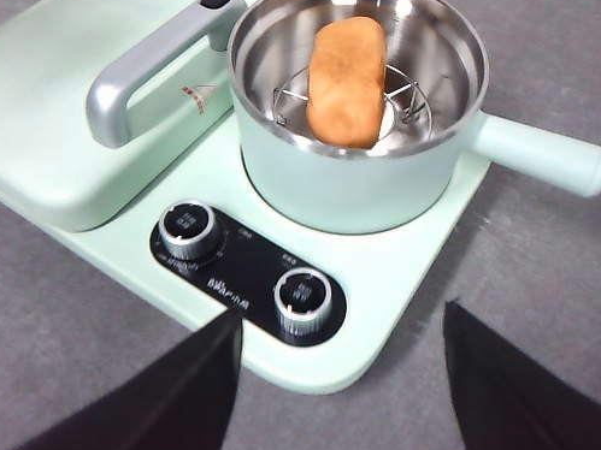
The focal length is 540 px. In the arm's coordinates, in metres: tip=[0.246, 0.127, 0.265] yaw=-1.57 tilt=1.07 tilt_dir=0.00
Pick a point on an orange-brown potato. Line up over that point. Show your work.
Orange-brown potato: pixel (347, 82)
Going straight down, the gripper lands: below the picture
Gap right in the picture: about 0.002 m
Gap up in the picture: about 0.199 m
Picture right, in the arm's axes = (cos(yaw), sin(yaw)) = (cos(-1.57), sin(-1.57)) = (0.001, -1.000)
Picture up, in the arm's axes = (-sin(yaw), cos(yaw)) = (1.000, 0.001)
Move = gap right * picture right + gap up * picture up = 0.002 * (0.001, -1.000) + 0.199 * (1.000, 0.001) = (0.199, -0.002) m
Goal = tip + move = (0.246, 0.127) + (0.199, -0.002) = (0.445, 0.125) m
Length of the move = sqrt(0.199^2 + (-0.002)^2) = 0.199 m
Lined up before moving (within 0.02 m)? 0.199 >= 0.02, so no
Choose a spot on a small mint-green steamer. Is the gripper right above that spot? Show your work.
Small mint-green steamer: pixel (351, 188)
Going straight down, the gripper lands: below the picture
Gap right in the picture: about 0.004 m
Gap up in the picture: about 0.146 m
Picture right, in the arm's axes = (cos(yaw), sin(yaw)) = (cos(-1.57), sin(-1.57)) = (0.001, -1.000)
Picture up, in the arm's axes = (-sin(yaw), cos(yaw)) = (1.000, 0.001)
Move = gap right * picture right + gap up * picture up = 0.004 * (0.001, -1.000) + 0.146 * (1.000, 0.001) = (0.146, -0.004) m
Goal = tip + move = (0.246, 0.127) + (0.146, -0.004) = (0.392, 0.123) m
Length of the move = sqrt(0.146^2 + (-0.004)^2) = 0.146 m
Lined up (within 0.02 m)? 0.146 >= 0.02, so no
